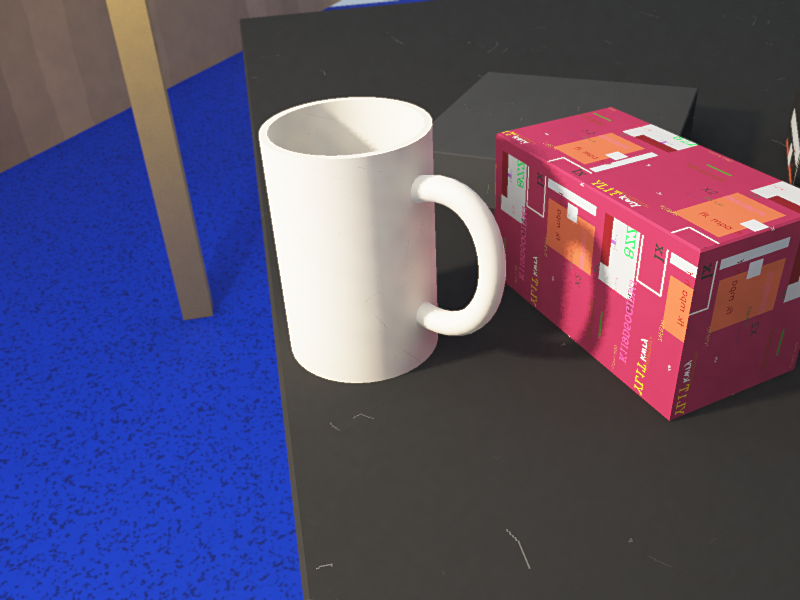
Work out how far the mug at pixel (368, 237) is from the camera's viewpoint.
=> 0.284 m
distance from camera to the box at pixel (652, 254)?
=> 0.274 m
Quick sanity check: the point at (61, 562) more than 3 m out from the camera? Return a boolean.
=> False
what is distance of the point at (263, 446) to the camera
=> 1.446 m
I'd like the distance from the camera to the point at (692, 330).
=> 0.270 m
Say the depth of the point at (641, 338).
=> 0.293 m
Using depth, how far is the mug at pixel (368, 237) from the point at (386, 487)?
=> 0.090 m
